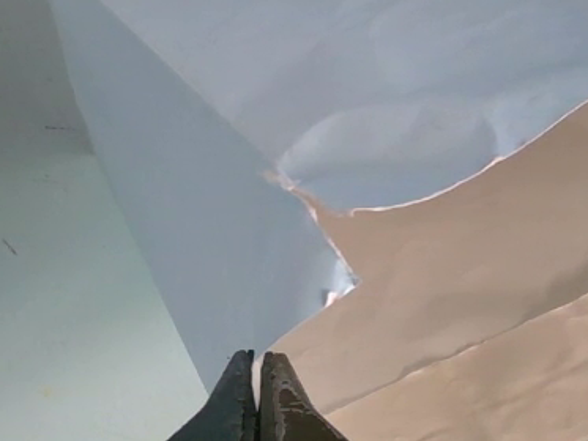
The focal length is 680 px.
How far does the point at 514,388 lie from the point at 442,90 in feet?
0.423

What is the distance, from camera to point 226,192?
0.435 feet

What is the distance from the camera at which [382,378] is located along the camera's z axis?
226 millimetres

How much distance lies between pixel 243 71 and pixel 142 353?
0.750 ft

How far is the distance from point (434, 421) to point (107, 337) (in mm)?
187

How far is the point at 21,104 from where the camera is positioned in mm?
351

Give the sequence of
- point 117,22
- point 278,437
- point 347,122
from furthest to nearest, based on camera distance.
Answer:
point 117,22 > point 347,122 > point 278,437

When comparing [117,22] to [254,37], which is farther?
[117,22]

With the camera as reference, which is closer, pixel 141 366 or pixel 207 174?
pixel 207 174

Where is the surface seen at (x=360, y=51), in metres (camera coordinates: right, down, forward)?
(0.013, -0.033, 0.139)

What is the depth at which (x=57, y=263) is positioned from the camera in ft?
1.105

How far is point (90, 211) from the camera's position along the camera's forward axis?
1.139 feet

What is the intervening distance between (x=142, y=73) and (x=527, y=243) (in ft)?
0.525

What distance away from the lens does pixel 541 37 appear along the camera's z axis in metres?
0.132

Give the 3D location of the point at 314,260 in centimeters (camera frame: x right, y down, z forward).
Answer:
(0.3, 0.6, 10.2)

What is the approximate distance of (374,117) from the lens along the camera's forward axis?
11.6 cm

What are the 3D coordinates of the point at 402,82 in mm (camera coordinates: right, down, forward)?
(19, -24, 125)

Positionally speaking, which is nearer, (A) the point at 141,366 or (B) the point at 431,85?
(B) the point at 431,85

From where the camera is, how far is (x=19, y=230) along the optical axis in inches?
13.22

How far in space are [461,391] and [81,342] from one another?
0.197 metres

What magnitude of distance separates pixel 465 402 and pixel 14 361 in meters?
0.220

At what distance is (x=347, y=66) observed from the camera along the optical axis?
0.134 metres

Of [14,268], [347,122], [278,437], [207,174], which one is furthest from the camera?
[14,268]
